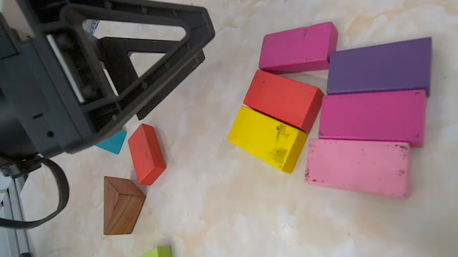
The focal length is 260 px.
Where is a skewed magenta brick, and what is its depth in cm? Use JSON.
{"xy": [298, 46], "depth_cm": 20.3}
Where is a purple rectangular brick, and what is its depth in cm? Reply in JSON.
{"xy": [380, 65], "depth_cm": 16.4}
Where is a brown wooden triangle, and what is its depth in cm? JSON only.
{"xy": [120, 205], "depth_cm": 26.8}
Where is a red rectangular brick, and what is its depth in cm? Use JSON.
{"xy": [284, 100], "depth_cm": 19.9}
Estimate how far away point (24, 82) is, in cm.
11.4
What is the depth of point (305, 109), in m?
0.187
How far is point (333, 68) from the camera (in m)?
0.181
